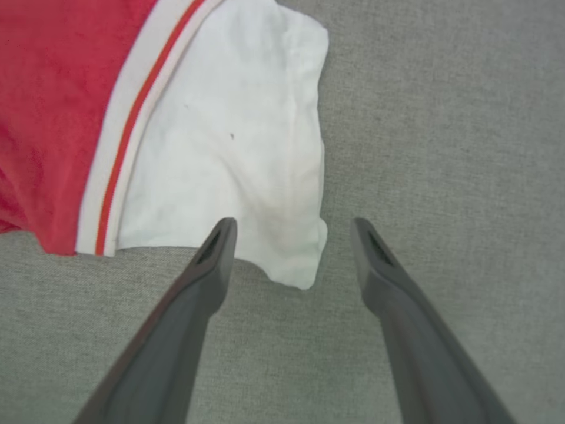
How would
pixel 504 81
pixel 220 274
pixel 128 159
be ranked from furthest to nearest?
pixel 504 81 > pixel 128 159 > pixel 220 274

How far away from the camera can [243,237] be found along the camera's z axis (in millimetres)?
145

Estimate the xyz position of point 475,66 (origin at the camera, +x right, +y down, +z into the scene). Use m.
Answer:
(0.116, -0.087, 0.165)

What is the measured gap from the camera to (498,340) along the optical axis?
0.16 m

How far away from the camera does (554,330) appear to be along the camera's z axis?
0.17 metres

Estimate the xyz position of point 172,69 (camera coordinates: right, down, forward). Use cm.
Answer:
(-5.3, -6.9, 13.7)

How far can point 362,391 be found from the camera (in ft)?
0.52

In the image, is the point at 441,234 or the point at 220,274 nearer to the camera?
the point at 220,274

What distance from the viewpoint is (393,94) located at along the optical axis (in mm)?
159

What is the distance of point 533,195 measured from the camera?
167 mm

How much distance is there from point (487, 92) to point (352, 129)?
8.8cm

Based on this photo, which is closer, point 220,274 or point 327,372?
point 220,274

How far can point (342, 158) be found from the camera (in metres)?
0.15

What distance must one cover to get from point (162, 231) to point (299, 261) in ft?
0.23

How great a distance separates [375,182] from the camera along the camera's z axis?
0.16 metres

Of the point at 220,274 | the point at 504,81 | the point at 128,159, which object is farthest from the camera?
the point at 504,81

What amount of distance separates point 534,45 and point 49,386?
13.76 inches

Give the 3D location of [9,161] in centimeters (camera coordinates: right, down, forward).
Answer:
(-13.5, -2.5, 13.9)

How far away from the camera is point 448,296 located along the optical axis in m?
0.16

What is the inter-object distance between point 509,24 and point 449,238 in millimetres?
142

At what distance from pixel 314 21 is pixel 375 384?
0.20 meters

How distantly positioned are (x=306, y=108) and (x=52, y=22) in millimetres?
137

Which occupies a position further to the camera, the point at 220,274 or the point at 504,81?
the point at 504,81
